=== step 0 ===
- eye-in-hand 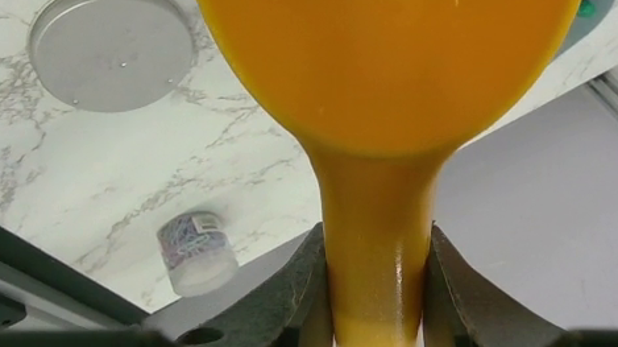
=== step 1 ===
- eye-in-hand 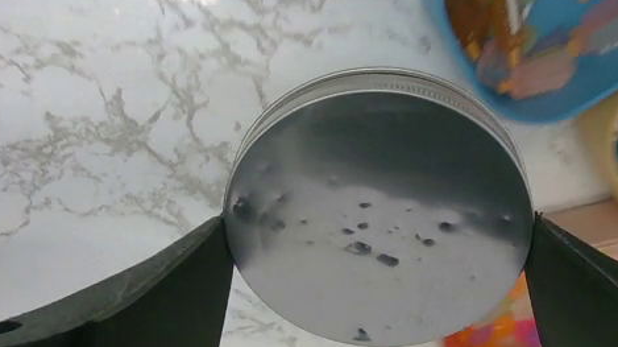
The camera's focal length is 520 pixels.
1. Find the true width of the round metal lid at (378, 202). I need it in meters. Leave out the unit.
0.080
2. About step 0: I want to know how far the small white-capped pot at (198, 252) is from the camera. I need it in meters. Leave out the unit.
0.449
